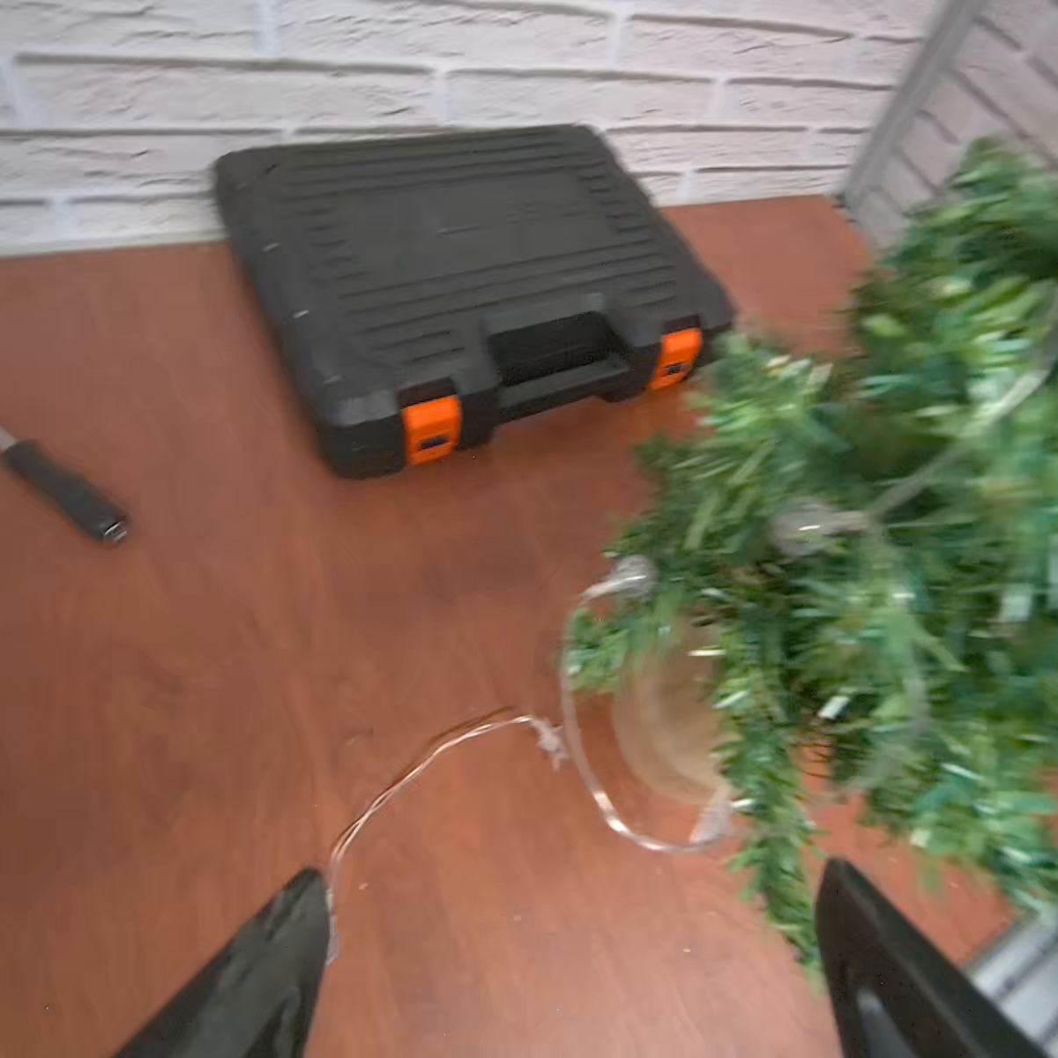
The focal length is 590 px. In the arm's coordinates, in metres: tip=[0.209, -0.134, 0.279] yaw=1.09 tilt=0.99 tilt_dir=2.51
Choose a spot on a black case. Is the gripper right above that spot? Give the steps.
Black case: pixel (471, 266)
Spot straight below the gripper: (473, 895)
Gap right in the image ≈ -0.038 m
Gap up in the image ≈ 0.391 m
Image right, in the arm's axes = (cos(yaw), sin(yaw)) = (cos(1.09), sin(1.09)) = (0.462, 0.887)
Image up, in the arm's axes = (-sin(yaw), cos(yaw)) = (-0.887, 0.462)
Move = gap right · image right + gap up · image up = -0.038 · (0.462, 0.887) + 0.391 · (-0.887, 0.462) = (-0.364, 0.147) m
Target = tip + move = (0.209, -0.134) + (-0.364, 0.147) = (-0.155, 0.013) m
Distance to move = √((-0.364)² + 0.147²) = 0.393 m
Lined up (within 0.02 m)? 0.393 ≥ 0.02, so no
